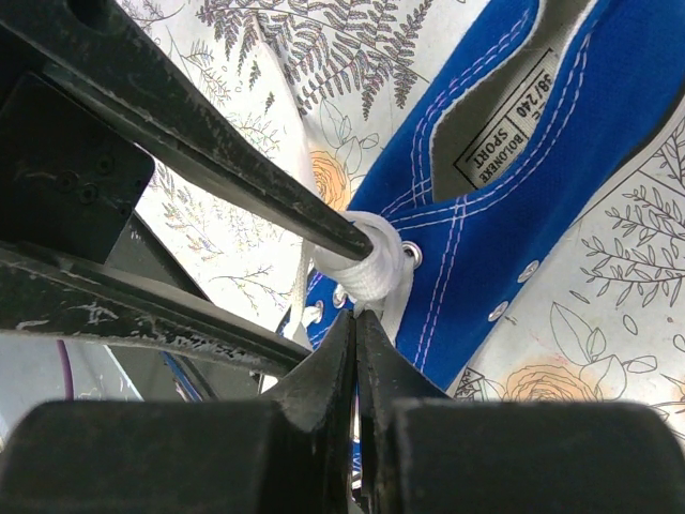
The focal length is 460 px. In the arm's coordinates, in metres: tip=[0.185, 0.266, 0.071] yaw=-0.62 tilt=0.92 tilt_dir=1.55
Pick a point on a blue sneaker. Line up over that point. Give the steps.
Blue sneaker: at (558, 90)
Spot straight below the gripper: (357, 319)
Offset right in the image: about 0.058 m
Offset up in the image: about 0.063 m
Image right, in the arm's axes = (cos(yaw), sin(yaw)) = (cos(-0.62), sin(-0.62)) = (0.814, -0.581)
Image up, in the arm's axes = (-sin(yaw), cos(yaw)) = (0.581, 0.814)
Move = offset right * image right + offset up * image up = 0.058 * (0.814, -0.581) + 0.063 * (0.581, 0.814) = (0.084, 0.018) m
Target = tip + move = (0.185, 0.266) + (0.084, 0.018) = (0.269, 0.284) m
Length of the move = sqrt(0.084^2 + 0.018^2) = 0.086 m
Lined up before moving (within 0.02 m)? 0.086 >= 0.02, so no
